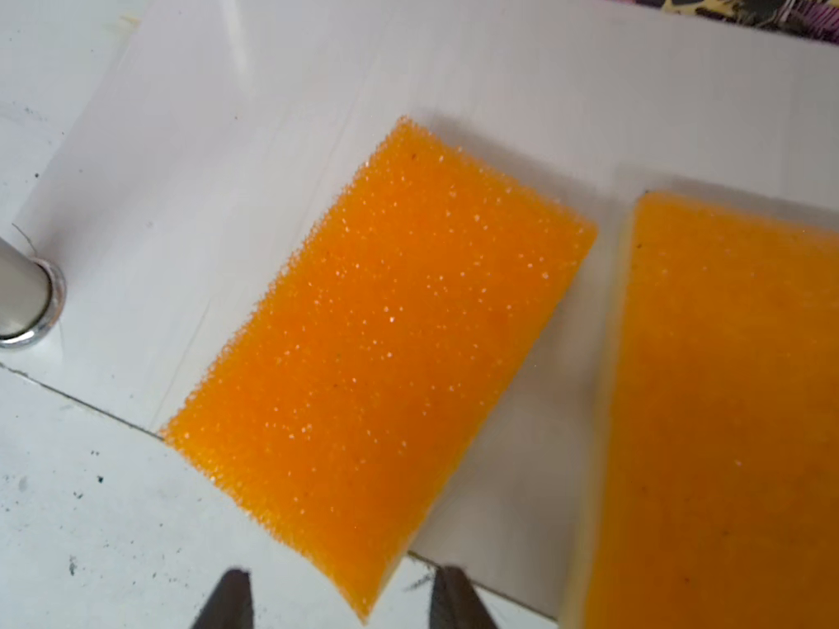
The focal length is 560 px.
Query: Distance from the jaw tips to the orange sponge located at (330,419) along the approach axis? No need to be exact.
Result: 5 cm
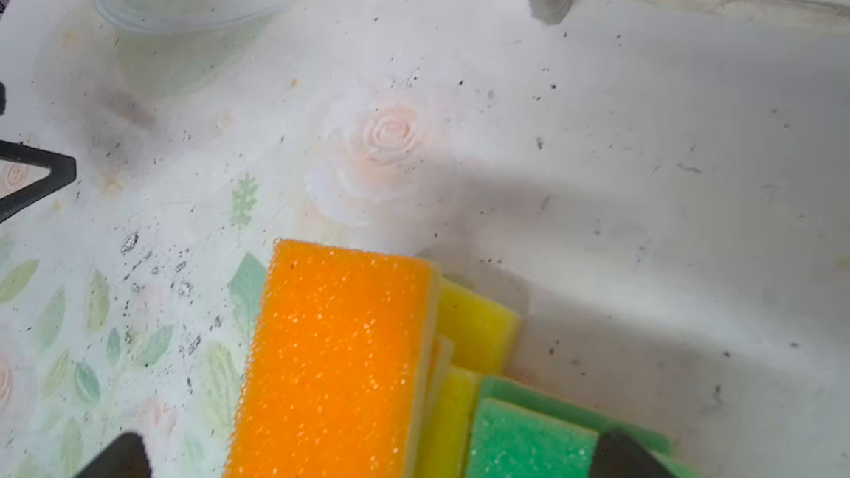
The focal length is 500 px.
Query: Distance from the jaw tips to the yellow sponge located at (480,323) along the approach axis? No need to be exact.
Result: 11 cm
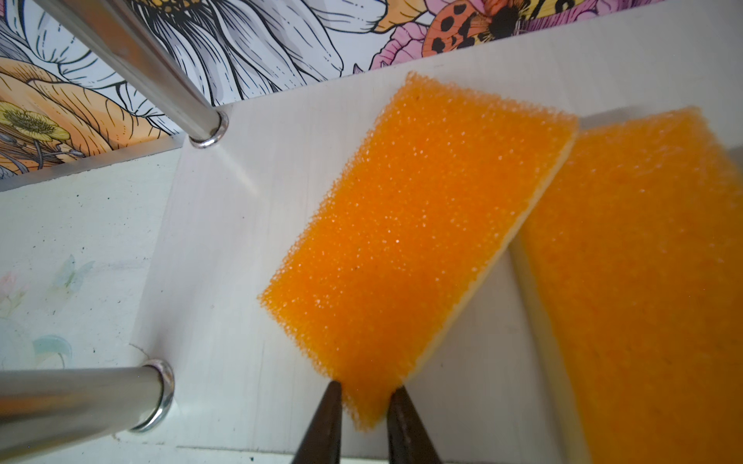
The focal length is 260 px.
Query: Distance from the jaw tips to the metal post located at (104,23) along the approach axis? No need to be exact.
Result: 9 cm
